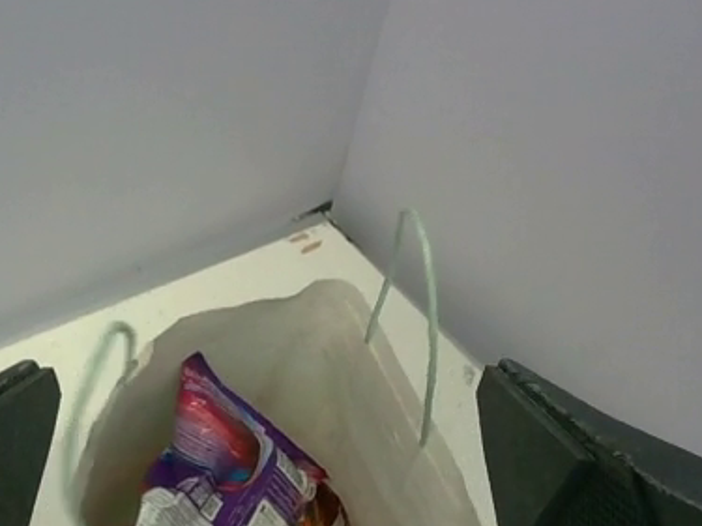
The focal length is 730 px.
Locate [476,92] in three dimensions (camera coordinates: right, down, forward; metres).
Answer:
(0.118, -0.161, 0.710)

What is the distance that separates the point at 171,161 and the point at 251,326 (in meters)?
0.31

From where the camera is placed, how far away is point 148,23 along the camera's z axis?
22.16 inches

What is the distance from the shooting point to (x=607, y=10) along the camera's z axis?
0.59m

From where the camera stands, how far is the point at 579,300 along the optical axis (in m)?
0.70

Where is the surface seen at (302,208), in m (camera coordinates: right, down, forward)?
(-0.059, -0.064, 0.868)

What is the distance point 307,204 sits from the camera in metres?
0.87

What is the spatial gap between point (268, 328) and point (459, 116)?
389 millimetres

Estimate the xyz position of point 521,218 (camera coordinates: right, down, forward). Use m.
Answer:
(0.163, -0.043, 0.718)

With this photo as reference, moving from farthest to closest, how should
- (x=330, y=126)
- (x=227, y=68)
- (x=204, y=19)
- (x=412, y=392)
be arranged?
(x=330, y=126) → (x=227, y=68) → (x=204, y=19) → (x=412, y=392)

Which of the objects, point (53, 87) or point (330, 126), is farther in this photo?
point (330, 126)

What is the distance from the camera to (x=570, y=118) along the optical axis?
0.65m

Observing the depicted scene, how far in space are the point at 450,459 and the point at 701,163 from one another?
37.0 centimetres

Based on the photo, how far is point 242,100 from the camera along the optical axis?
68.5cm

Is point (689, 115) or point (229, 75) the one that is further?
point (229, 75)

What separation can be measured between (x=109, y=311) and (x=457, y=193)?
370 mm

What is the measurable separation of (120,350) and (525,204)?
15.97 inches

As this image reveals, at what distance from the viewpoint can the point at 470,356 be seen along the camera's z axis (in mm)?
819

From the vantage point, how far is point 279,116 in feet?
2.42

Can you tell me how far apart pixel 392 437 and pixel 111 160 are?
0.37m

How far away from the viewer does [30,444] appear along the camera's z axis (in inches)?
5.04

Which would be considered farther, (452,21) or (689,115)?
(452,21)

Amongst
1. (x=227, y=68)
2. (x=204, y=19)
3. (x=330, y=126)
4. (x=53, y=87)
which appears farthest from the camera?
(x=330, y=126)
